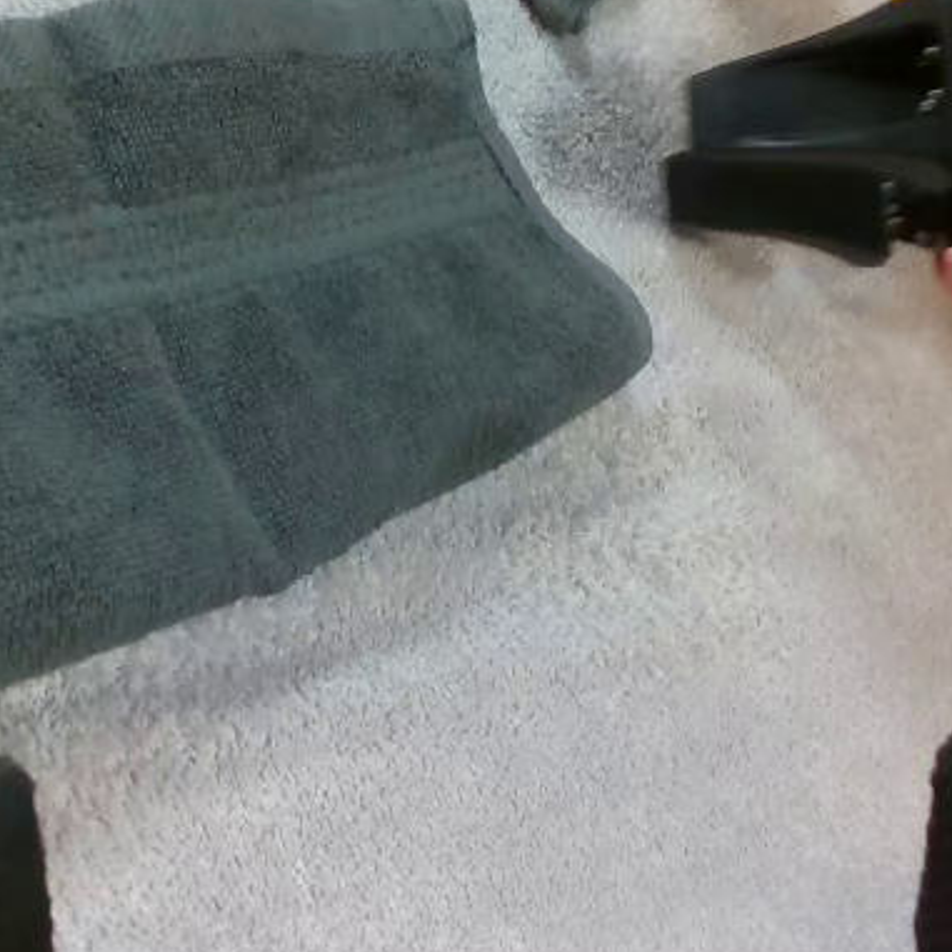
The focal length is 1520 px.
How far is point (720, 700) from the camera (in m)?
0.45
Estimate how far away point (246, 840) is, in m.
0.33
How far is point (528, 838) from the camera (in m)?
0.39
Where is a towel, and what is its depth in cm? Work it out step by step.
Location: (23, 338)
Opposite edges: (65, 13), (126, 640)
Span in pixels = √((126 - 65)² + (640 - 13)²) = 630 px
Real span ≈ 14.6 cm
Depth = focal length × real span / span in pixels = 1520 × 14.6 / 630 = 35.2 cm
